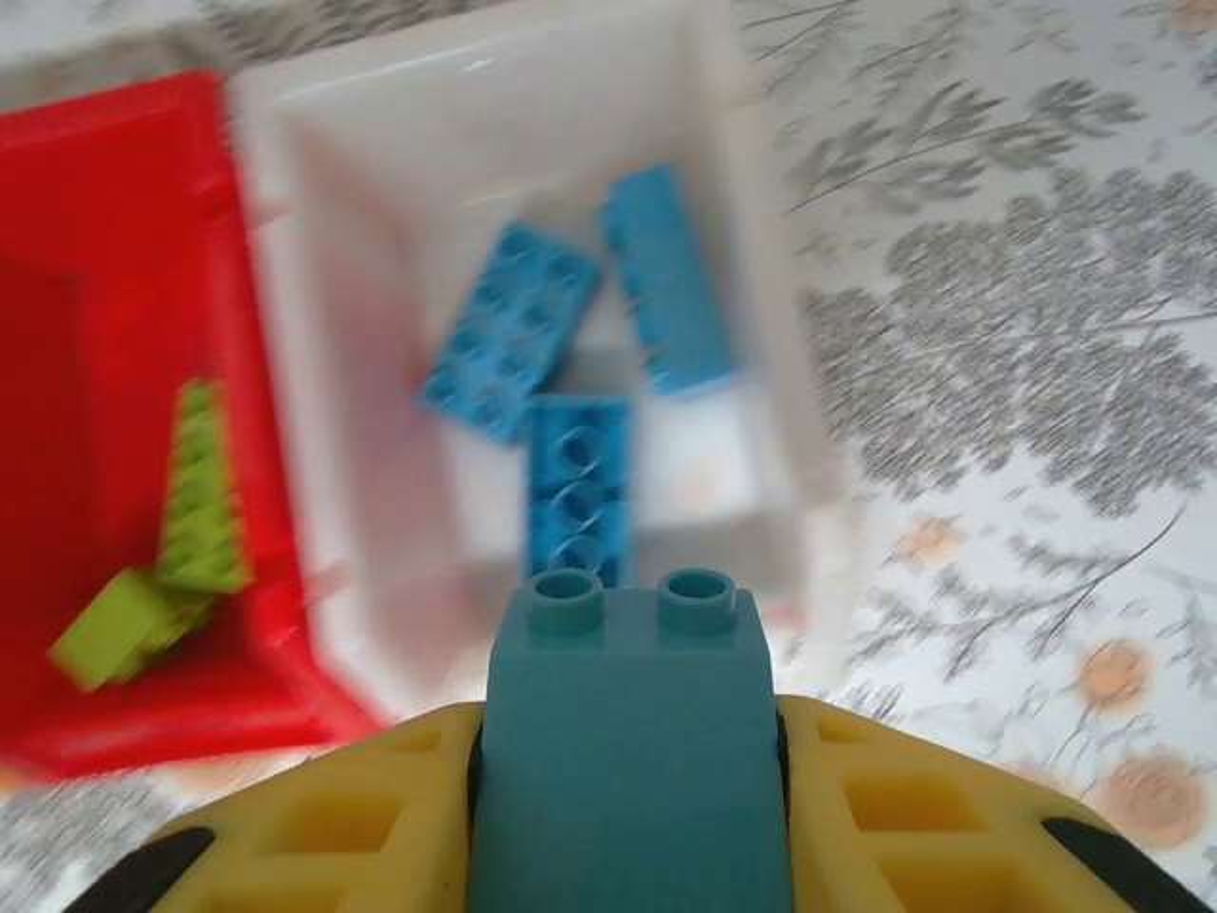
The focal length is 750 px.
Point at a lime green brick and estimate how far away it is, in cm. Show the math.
Pixel: (137, 617)
Edge pixels: (97, 597), (157, 656)
Size in the image = √((157 − 97)² + (656 − 597)²) = 84 px
Real size ≈ 2.5 cm
Distance = focal length × real size ÷ size in the image = 750 × 2.5 ÷ 84 = 22.3 cm
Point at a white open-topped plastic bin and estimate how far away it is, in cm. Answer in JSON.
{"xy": [394, 147], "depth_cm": 19.6}
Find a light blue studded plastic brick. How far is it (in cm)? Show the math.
Pixel: (632, 778)
Edge pixels: (482, 740), (776, 740)
Size in the image = 776 − 482 = 294 px
Real size ≈ 3.0 cm
Distance = focal length × real size ÷ size in the image = 750 × 3.0 ÷ 294 = 7.7 cm
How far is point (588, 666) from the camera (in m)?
0.079
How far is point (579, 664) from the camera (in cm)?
8.0
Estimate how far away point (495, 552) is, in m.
0.242
